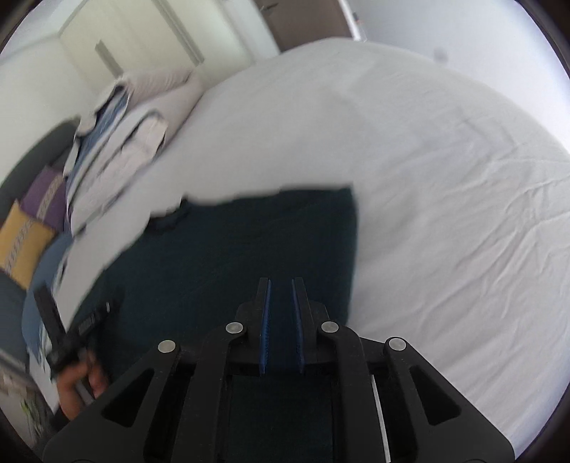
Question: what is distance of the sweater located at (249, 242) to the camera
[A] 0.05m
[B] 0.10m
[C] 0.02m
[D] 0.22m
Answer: [D]

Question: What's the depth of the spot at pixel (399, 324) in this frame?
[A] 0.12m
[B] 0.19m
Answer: [A]

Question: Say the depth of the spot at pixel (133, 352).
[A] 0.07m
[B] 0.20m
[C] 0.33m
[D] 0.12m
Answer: [B]

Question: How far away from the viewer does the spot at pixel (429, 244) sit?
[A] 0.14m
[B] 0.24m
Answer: [A]

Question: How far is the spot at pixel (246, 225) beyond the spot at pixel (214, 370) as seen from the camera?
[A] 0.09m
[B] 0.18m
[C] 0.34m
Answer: [B]

